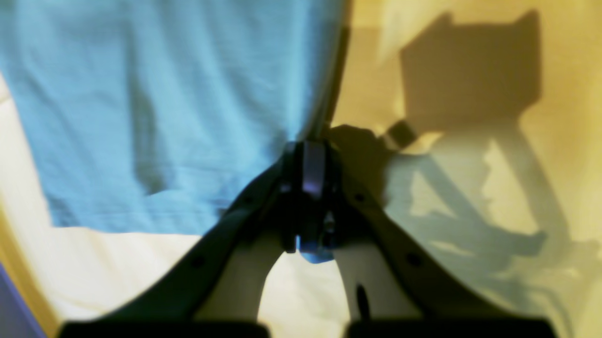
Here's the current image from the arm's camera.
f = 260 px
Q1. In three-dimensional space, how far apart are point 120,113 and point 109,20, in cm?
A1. 5.0 cm

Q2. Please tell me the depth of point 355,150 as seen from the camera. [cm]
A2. 12.3 cm

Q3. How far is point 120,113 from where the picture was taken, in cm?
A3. 15.4 cm

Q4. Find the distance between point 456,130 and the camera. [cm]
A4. 10.6 cm

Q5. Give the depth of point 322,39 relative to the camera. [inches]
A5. 4.2 in

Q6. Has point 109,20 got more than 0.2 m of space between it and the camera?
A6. No

